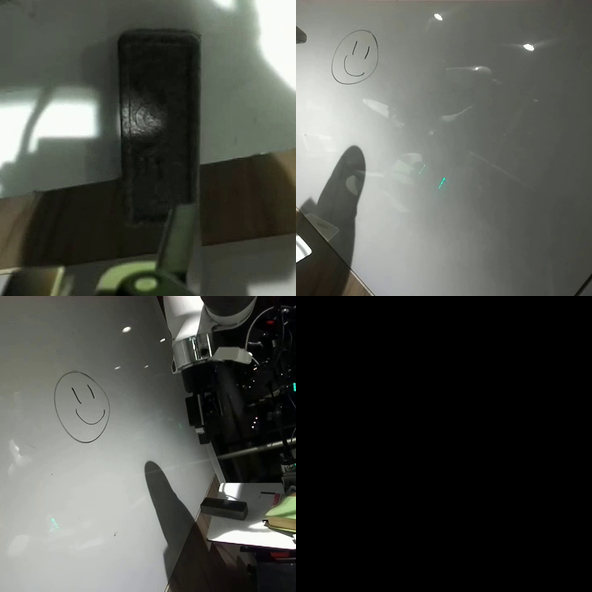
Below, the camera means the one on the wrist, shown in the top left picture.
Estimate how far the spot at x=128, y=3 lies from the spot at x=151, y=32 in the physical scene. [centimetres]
2.4 centimetres
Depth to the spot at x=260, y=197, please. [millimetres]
675 millimetres
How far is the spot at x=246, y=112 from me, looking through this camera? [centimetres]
40.2 centimetres
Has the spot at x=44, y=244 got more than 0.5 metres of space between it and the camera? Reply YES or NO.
YES
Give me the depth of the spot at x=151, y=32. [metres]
0.387 metres
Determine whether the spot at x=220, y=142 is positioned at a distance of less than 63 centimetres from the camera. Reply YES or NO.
YES
